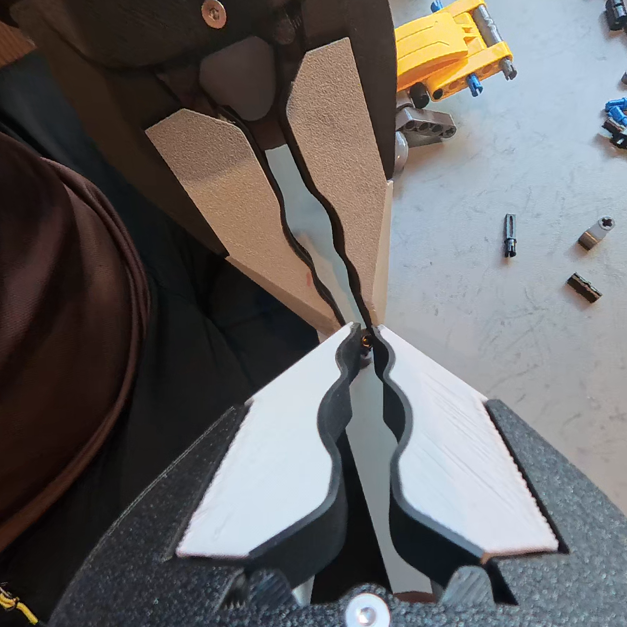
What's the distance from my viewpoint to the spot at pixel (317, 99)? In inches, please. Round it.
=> 5
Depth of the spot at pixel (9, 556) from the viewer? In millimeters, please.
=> 249
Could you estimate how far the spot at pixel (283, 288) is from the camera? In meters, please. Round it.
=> 0.15
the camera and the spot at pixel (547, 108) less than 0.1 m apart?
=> no
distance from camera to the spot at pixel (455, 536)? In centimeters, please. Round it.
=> 6
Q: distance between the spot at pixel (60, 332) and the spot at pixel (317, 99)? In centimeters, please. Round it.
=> 20
